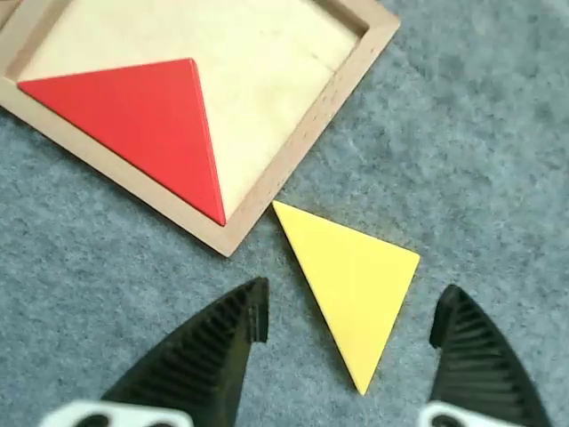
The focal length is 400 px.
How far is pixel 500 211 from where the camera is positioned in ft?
0.59

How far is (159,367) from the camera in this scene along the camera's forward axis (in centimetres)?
8.6

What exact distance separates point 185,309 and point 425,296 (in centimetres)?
10.7

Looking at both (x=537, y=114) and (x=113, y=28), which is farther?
(x=537, y=114)

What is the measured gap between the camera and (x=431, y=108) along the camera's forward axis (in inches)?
6.79

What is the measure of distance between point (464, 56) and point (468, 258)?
0.09m

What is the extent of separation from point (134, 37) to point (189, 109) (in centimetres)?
3.4

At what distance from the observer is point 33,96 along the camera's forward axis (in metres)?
0.15

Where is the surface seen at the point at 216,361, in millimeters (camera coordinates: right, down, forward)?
(-18, 33, 90)

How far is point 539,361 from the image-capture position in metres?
0.19

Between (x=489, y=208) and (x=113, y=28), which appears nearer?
(x=113, y=28)

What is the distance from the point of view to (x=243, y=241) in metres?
0.17

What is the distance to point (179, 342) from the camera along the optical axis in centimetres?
9.4

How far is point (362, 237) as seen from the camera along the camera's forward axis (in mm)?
168

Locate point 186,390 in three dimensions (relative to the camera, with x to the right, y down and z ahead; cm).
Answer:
(-2.2, 3.6, 8.1)

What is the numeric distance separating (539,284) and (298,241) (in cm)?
11.4
